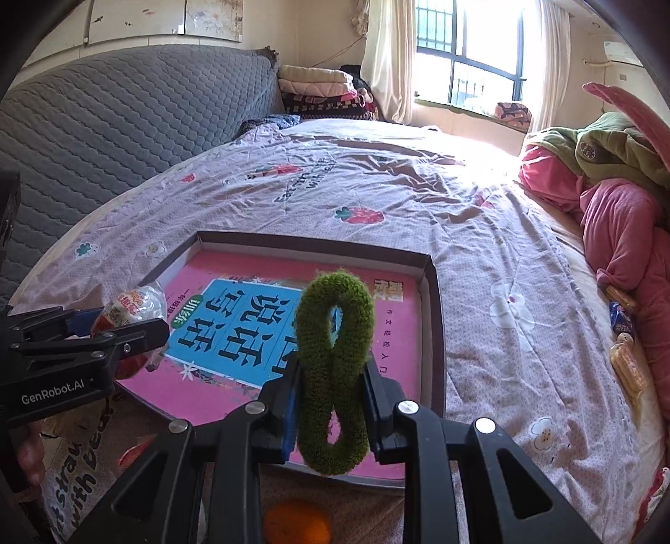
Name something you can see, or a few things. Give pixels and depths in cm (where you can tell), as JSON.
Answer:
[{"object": "orange", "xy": [297, 524]}, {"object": "tray", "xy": [434, 318], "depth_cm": 20.3}, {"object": "snack", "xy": [134, 307], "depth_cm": 13.0}]

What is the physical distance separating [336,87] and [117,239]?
1681mm

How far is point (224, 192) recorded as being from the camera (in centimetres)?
44.8

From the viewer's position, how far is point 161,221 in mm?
377

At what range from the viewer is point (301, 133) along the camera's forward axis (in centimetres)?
86.3

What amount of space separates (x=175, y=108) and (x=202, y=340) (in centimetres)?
100.8

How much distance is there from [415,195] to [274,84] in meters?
1.555

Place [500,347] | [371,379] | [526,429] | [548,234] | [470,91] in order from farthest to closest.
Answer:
[470,91] → [548,234] → [500,347] → [526,429] → [371,379]

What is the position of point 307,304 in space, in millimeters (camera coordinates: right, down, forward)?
(-9, 4, 99)

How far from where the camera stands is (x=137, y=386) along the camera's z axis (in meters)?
0.167

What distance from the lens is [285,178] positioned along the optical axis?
1.621 ft

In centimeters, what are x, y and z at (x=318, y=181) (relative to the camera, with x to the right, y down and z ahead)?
(-2.9, -22.3, 48.0)

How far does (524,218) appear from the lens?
38.7 cm

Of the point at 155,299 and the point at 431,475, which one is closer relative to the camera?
the point at 431,475

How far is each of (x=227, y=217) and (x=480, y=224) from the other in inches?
16.74

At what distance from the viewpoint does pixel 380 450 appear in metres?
0.063

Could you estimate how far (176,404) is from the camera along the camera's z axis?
161 millimetres

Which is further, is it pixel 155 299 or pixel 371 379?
pixel 155 299
